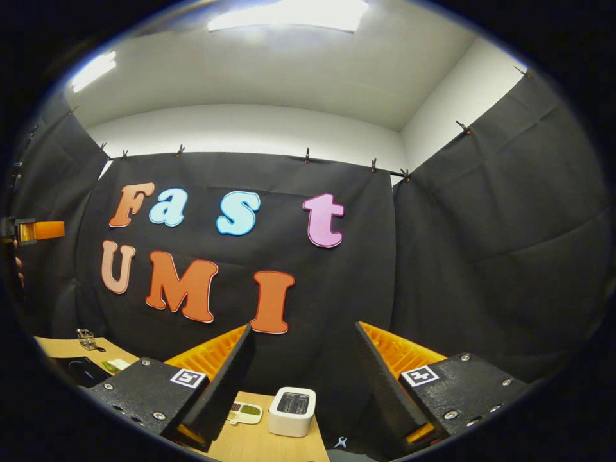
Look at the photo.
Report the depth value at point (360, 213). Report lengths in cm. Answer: 85.0 cm
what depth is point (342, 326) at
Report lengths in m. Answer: 0.663 m
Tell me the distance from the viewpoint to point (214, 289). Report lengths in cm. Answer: 67.1 cm
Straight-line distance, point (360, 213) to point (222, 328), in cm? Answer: 75.7 cm
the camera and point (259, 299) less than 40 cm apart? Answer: no
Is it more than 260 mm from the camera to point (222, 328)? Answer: yes
